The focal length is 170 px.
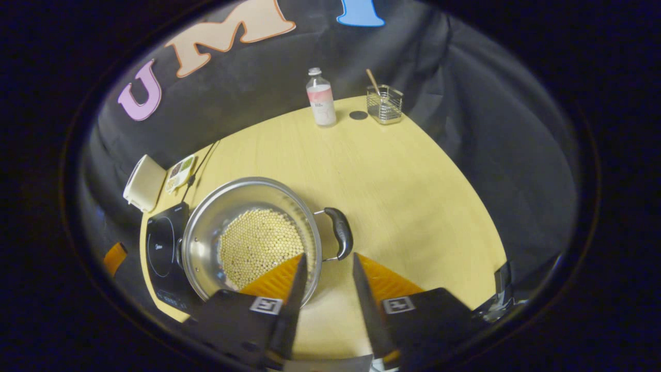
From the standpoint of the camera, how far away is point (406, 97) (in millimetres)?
558

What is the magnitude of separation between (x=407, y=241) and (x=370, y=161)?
7.94 inches

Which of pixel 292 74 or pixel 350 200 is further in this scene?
pixel 292 74

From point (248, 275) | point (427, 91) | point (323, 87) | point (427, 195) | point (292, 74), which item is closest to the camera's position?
point (248, 275)

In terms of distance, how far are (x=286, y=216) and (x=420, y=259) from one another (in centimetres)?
25.1

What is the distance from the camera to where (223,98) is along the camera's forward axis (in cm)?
37.2

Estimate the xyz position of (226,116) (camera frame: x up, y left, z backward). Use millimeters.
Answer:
(288, 362, -435)

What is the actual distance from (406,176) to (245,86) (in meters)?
0.542

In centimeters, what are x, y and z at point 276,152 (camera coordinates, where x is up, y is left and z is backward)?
(11.0, 14.2, -40.4)

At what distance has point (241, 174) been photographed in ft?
1.233

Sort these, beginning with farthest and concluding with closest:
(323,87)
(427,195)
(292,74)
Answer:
(292,74), (323,87), (427,195)

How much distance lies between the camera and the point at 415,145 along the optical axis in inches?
14.35

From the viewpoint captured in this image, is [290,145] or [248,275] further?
[290,145]

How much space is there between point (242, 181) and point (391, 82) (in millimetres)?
636

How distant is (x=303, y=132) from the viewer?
439 mm

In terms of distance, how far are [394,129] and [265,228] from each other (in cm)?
42.1

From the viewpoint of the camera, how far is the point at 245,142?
457 mm

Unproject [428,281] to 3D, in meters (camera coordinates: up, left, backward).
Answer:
(-0.170, -0.160, -0.199)

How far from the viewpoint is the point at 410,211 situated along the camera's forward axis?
27.5cm

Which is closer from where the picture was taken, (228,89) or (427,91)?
(228,89)

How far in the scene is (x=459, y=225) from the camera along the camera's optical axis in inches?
9.56

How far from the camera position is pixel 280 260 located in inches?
9.80

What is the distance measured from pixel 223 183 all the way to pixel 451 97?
93.7 cm
